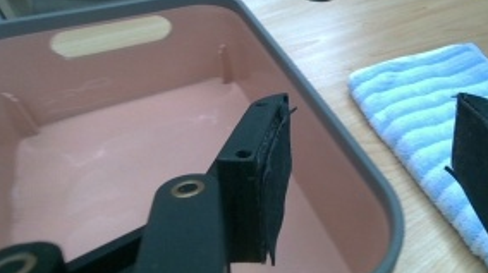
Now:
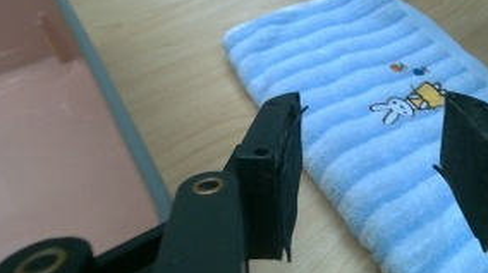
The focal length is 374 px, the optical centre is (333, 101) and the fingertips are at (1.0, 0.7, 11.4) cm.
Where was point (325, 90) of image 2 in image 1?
[436, 128]
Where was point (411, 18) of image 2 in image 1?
out of view
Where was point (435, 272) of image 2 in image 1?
out of view
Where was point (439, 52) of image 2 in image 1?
out of view
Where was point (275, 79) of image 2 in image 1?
[395, 116]
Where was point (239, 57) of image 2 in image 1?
[364, 95]
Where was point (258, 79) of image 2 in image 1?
[380, 114]
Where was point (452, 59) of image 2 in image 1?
out of view
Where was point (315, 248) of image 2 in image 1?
[433, 250]
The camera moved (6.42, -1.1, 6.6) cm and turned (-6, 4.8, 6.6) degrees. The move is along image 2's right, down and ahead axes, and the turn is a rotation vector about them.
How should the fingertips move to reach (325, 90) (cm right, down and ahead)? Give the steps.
Match in image 1: (436, 128)
Lens distortion: small
Without the rotation = (436, 128) rotated by (6, -4.8, -6.6) degrees = (403, 79)
Shift in x = 403 − 325 = 78 px
Pixels from centre = 403 − 333 = 70 px
Depth = (focal length × move right − pixels from centre × move ahead) ÷ shift = (374 × 6.42 − 70 × 6.6) ÷ 78 = (2401.08 − 462) ÷ 78 = 1939.08 ÷ 78 = 24.9 cm
Right of the camera = (x − centre x) × depth ÷ focal length = (325 − 333) × 24.9 ÷ 374 = -0.5 cm
Down from the camera = (y − centre y) × depth ÷ focal length = (90 − 101) × 24.9 ÷ 374 = -0.7 cm
Offset = (right, down, depth) − fingertips = (-0.5, -0.7, 24.9) − (1.0, 0.7, 11.4) = (-1.5, -1.4, 13.5) cm
Between the fingers? no
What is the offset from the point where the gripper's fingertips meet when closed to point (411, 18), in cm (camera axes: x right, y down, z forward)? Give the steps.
Match in image 1: out of view, so can't triangulate
Estimated depth ≈ 30.5 cm
Right of the camera = (x − centre x) × depth ÷ focal length = (411 − 333) × 30.5 ÷ 374 = 6.4 cm
Down from the camera = (y − centre y) × depth ÷ focal length = (18 − 101) × 30.5 ÷ 374 = -6.8 cm
Offset = (right, down, depth) − fingertips = (6.4, -6.8, 30.5) − (1.0, 0.7, 11.4) = (5.4, -7.5, 19.1) cm
Between the fingers? no
